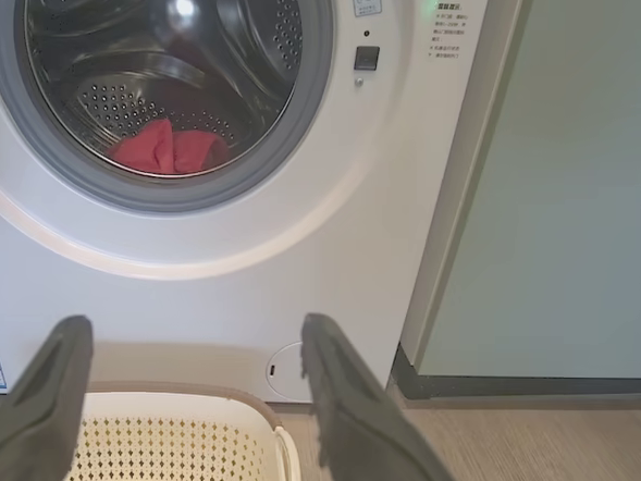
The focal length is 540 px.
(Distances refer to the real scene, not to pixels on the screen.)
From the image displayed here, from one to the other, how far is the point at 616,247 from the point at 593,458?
0.300 meters

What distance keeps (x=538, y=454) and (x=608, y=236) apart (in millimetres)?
308

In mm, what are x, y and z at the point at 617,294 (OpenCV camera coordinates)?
(358, 67, 726)

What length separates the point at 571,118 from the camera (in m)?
0.592

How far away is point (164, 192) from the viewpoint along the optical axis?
1.898ft

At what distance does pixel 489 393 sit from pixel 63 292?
1.982 ft

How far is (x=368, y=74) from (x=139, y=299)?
0.360m

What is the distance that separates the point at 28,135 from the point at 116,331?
0.265 metres

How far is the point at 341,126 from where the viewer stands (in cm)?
56.8

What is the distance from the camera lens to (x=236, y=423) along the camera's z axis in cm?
58.2

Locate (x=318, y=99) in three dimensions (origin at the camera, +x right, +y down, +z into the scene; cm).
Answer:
(-0.4, -14.0, 54.8)

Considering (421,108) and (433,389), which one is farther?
(433,389)

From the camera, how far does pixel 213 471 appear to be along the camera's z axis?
0.614 m

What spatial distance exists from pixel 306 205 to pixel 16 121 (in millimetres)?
320

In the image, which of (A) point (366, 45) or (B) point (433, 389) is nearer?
(A) point (366, 45)

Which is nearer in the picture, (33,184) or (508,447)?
(33,184)

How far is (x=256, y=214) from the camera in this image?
23.81 inches

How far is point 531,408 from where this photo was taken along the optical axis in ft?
2.785

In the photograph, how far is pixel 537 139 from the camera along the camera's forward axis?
0.598 metres

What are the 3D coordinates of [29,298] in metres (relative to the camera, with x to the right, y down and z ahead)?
(-0.355, 0.071, 0.602)

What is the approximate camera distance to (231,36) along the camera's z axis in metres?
0.820
